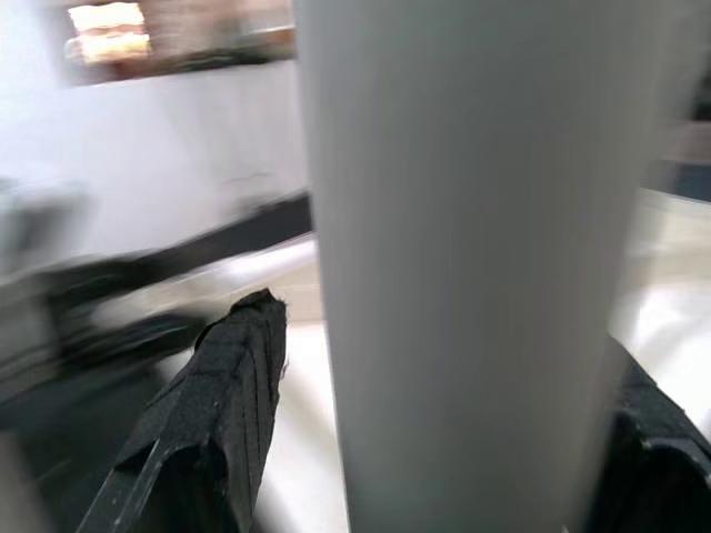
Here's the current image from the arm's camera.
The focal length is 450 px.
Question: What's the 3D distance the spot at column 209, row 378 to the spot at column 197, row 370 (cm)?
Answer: 0.3 cm

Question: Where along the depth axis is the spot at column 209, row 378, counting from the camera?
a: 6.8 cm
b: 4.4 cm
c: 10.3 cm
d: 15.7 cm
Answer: a

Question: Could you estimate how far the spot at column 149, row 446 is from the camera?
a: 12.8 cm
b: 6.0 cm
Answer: b

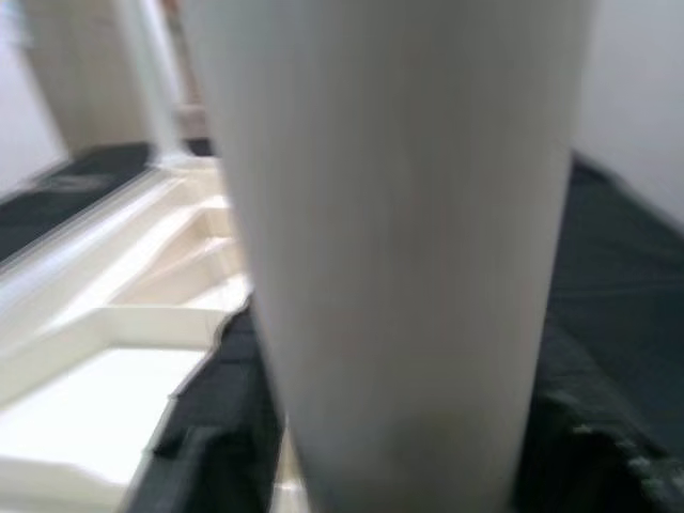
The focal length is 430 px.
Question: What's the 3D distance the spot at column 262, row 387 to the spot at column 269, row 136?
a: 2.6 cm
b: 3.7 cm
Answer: b

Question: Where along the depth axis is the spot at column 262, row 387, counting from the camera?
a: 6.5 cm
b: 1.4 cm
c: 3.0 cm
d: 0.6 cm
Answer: a

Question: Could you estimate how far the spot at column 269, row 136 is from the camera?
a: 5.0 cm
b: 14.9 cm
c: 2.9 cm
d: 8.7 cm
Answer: a

